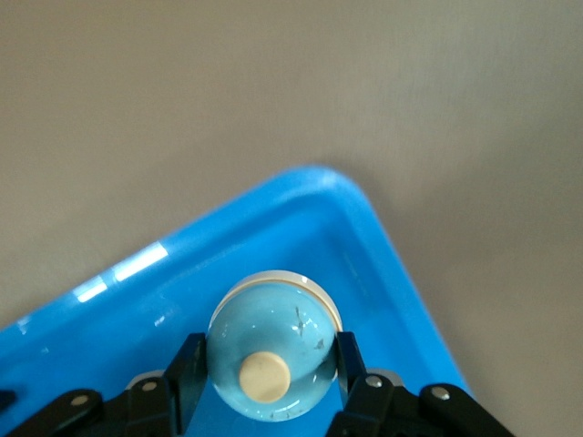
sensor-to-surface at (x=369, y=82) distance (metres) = 0.215
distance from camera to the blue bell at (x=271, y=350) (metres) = 0.136
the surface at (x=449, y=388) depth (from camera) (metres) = 0.105
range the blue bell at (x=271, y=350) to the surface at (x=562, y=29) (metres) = 0.246
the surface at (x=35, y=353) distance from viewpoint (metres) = 0.229
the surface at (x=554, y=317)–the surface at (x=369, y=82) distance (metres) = 0.189
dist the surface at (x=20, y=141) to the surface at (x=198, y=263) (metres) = 0.140
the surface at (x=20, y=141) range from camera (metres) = 0.225
